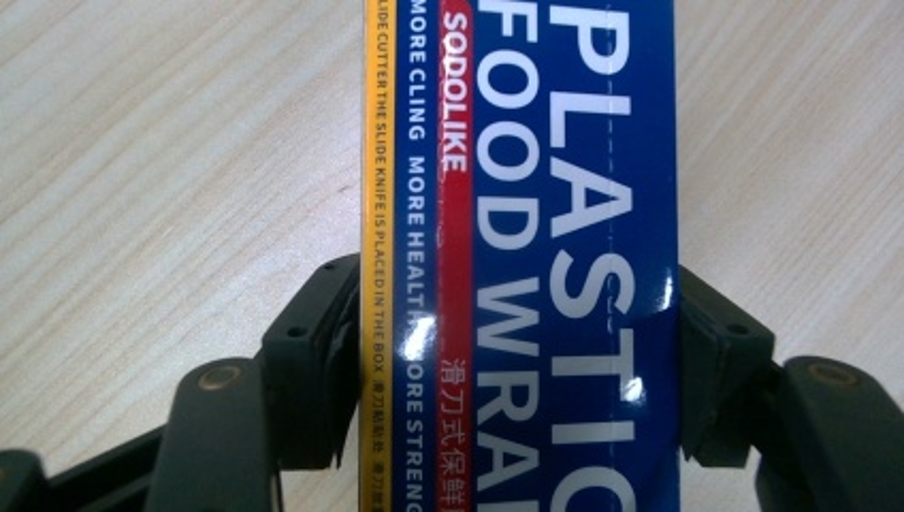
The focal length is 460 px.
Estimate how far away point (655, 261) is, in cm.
6.5
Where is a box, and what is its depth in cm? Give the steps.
Location: (519, 250)
Edge pixels: (363, 256), (676, 256)
Size in the image = 676 - 363 = 313 px
Physical size: about 4.4 cm
Distance from the camera = focal length * physical size / size in the image = 460 * 4.4 / 313 = 6.5 cm
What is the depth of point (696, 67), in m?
0.134
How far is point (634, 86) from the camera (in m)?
0.065
